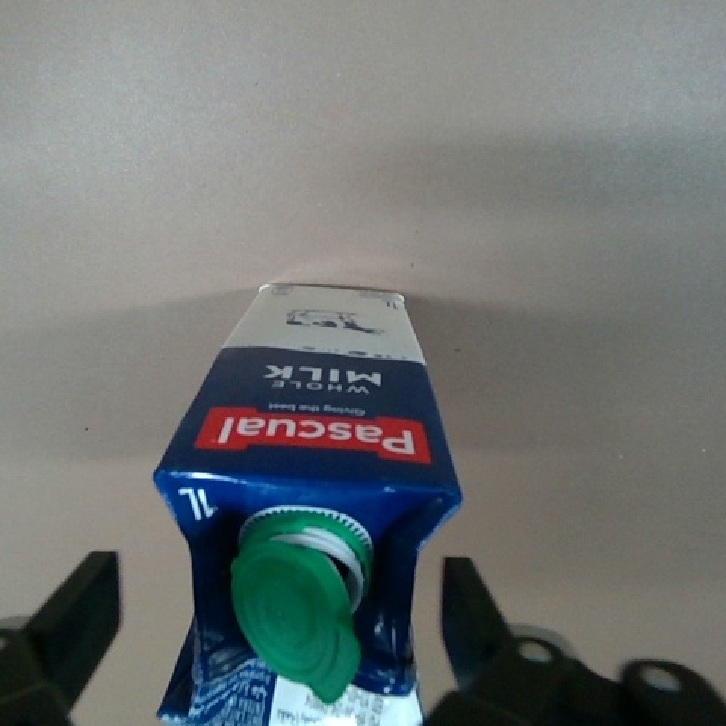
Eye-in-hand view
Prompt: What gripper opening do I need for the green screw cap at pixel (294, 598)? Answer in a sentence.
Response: The width across the green screw cap at pixel (294, 598) works out to 2.5 cm.

